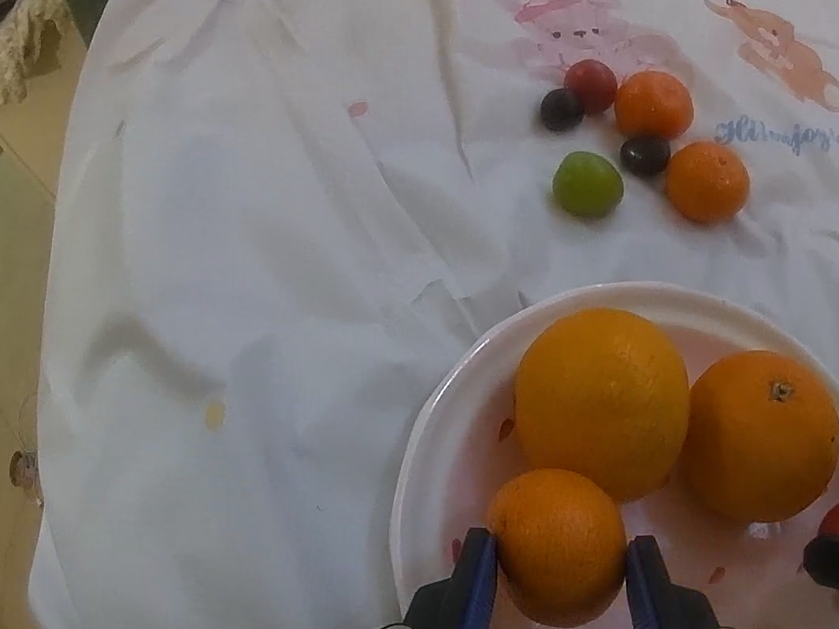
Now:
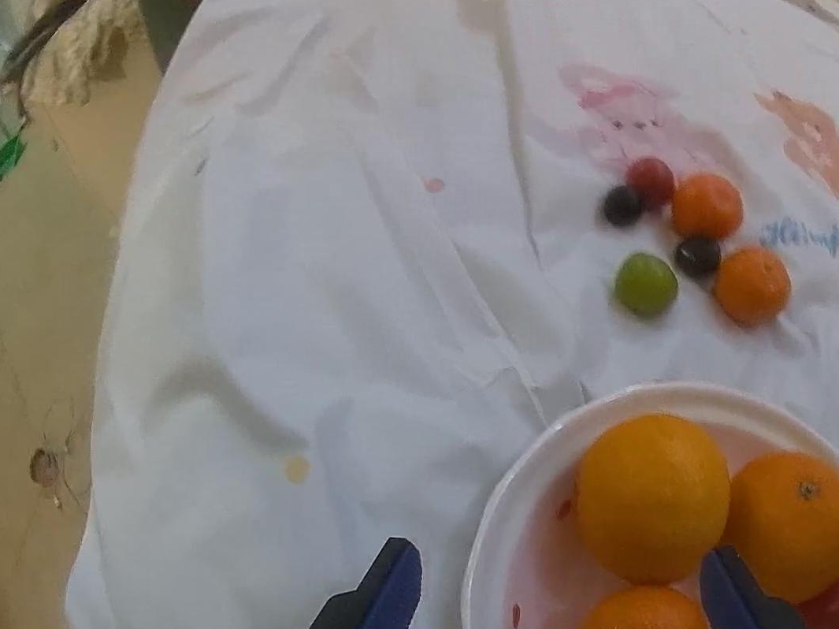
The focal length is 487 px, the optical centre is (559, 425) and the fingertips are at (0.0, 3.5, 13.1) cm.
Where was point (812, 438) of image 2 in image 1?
[783, 338]
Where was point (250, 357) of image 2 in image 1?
[172, 308]
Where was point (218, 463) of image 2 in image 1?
[144, 422]
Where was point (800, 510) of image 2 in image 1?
[773, 414]
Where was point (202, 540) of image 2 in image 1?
[138, 506]
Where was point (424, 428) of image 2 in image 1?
[347, 356]
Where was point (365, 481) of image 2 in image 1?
[292, 422]
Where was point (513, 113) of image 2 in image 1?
[442, 34]
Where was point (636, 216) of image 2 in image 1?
[575, 120]
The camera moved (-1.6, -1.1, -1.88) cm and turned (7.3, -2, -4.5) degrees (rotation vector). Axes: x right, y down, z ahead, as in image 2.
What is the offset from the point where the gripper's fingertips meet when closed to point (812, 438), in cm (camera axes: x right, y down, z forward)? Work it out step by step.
Same point in image 1: (783, 338)
Lens distortion: too large to triangulate
Depth by eye ≈ 21.2 cm
Right of the camera ≈ 12.2 cm
Down from the camera ≈ 0.7 cm
From the fingertips = (right, down, depth) - fingertips = (12.2, 0.7, 21.2) - (0.0, 3.5, 13.1) = (12.2, -2.8, 8.1) cm
Between the fingers? no
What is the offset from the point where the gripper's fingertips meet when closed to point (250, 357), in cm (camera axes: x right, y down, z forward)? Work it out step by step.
Same point in image 1: (172, 308)
Lens distortion: too large to triangulate
Depth by eye ≈ 16.0 cm
Right of the camera ≈ -12.0 cm
Down from the camera ≈ -2.6 cm
From the fingertips = (right, down, depth) - fingertips = (-12.0, -2.6, 16.0) - (0.0, 3.5, 13.1) = (-12.0, -6.1, 2.9) cm
Between the fingers? no
